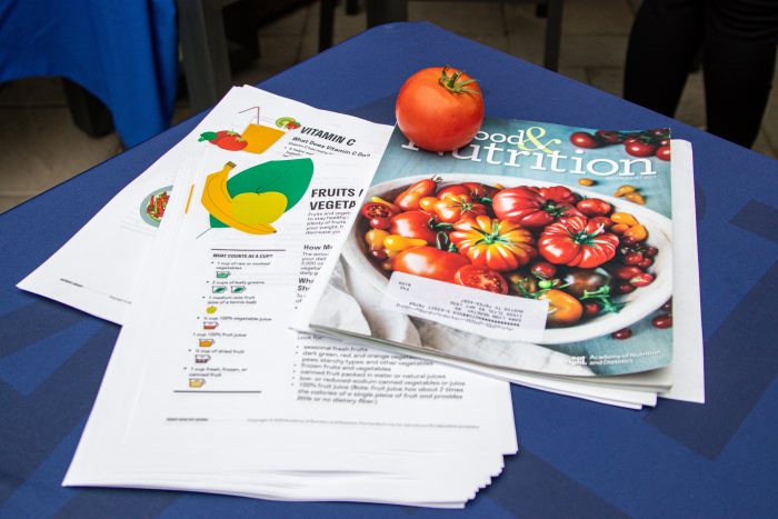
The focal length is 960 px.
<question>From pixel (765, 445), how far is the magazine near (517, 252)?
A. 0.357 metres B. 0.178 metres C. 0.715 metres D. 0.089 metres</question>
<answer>B.</answer>
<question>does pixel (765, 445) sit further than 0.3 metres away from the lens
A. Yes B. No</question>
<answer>A.</answer>
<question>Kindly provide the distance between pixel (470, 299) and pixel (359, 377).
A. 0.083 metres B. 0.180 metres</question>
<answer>A.</answer>
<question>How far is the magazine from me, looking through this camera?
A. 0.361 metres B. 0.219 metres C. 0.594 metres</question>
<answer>C.</answer>
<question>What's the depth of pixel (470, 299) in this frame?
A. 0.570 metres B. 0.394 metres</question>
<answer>A.</answer>
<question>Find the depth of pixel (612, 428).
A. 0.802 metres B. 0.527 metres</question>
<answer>B.</answer>
